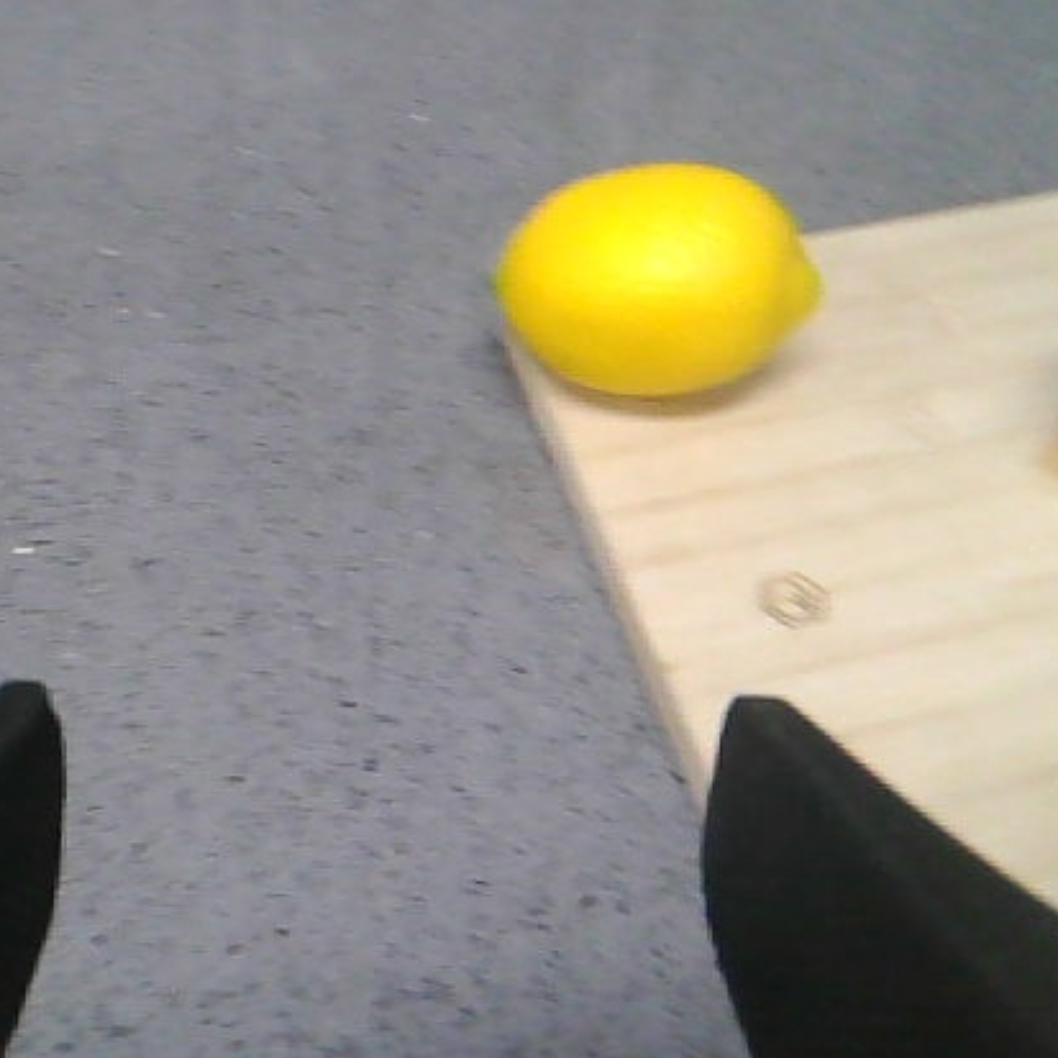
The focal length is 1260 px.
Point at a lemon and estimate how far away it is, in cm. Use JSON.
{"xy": [659, 277], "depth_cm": 33.3}
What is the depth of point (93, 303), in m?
0.436
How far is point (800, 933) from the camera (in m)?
0.096
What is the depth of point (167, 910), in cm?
29.4
